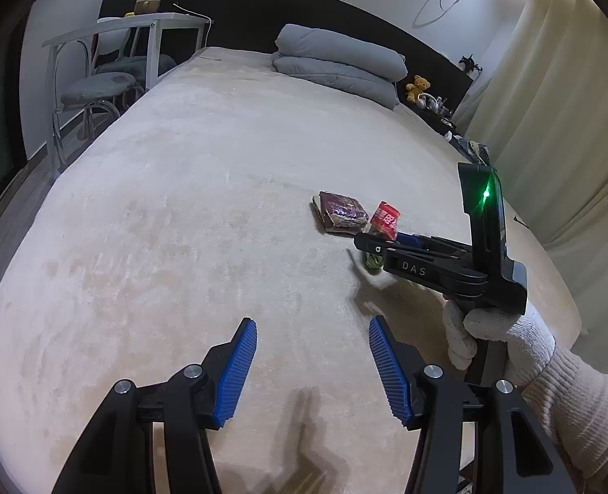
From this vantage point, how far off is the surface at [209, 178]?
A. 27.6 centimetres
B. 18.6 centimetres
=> A
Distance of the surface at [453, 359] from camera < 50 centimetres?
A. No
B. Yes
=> B
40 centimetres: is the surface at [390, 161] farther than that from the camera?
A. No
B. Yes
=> B
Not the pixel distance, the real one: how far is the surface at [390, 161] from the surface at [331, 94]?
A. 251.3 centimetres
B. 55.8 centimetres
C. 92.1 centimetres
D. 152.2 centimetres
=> B
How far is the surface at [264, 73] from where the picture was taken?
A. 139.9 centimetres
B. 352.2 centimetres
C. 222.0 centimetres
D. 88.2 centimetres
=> D
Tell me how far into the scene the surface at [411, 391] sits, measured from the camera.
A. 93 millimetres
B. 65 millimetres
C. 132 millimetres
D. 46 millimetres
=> B
